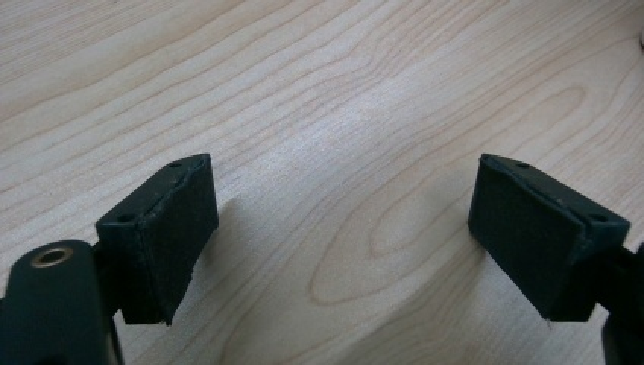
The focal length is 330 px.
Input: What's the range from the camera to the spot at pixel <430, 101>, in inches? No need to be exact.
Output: 5
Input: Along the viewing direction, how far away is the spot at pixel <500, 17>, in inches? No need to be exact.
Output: 6
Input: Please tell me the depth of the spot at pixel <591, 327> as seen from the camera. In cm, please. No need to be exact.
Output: 9
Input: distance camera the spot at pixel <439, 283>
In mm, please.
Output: 95
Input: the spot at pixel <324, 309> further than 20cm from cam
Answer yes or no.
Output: no
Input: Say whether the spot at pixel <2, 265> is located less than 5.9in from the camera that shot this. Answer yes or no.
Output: yes
